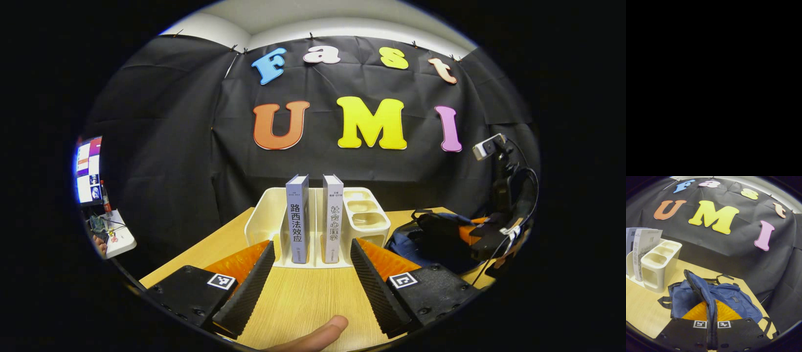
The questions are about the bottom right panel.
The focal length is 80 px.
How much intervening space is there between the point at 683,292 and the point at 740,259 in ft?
1.773

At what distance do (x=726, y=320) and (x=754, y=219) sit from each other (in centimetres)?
80.6

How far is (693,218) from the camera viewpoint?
0.574m

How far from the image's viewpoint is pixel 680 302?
0.229m

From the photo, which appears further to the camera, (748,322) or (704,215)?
(704,215)

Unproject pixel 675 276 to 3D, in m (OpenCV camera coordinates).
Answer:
(-0.227, 0.077, 0.425)

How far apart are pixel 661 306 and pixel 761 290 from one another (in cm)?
90.7

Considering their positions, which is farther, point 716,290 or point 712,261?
point 712,261

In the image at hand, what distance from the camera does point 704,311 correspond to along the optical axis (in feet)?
0.300

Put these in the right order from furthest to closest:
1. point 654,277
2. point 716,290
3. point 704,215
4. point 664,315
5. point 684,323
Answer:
point 704,215
point 716,290
point 654,277
point 664,315
point 684,323

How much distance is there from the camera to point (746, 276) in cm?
73.6

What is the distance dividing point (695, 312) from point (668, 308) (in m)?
0.210

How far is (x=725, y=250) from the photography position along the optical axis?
24.98 inches

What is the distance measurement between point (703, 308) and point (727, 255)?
581 mm

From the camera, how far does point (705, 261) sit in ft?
2.230

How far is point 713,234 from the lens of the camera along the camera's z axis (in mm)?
607

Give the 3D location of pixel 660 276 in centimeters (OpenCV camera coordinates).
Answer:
(-18.8, 4.6, 23.6)

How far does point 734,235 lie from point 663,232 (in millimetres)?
627

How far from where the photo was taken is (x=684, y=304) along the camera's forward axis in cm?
22.5

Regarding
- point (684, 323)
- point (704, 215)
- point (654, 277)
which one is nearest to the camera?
point (684, 323)

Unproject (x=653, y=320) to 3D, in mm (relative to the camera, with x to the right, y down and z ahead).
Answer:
(-195, 200, 135)

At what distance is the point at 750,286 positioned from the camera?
751 millimetres

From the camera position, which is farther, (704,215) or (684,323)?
(704,215)
